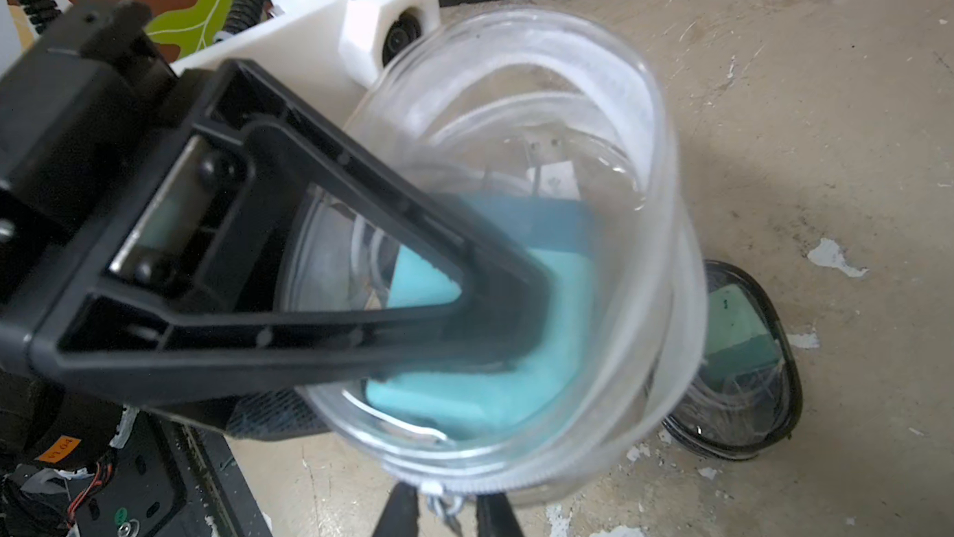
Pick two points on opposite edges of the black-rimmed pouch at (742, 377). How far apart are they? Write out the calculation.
Real span: about 9.2 cm
Endpoints: (721, 459), (765, 291)
Apparent span = sqrt((765 - 721)^2 + (459 - 291)^2) = 174 px
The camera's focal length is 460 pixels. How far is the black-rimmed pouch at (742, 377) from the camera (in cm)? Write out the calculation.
Depth = focal length * real span / apparent span = 460 * 9.2 / 174 = 24.3 cm
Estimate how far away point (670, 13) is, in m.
0.441
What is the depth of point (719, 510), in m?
0.253
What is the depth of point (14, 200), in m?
0.076
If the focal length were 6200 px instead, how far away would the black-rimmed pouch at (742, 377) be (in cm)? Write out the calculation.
Depth = focal length * real span / apparent span = 6200 * 9.2 / 174 = 327.8 cm
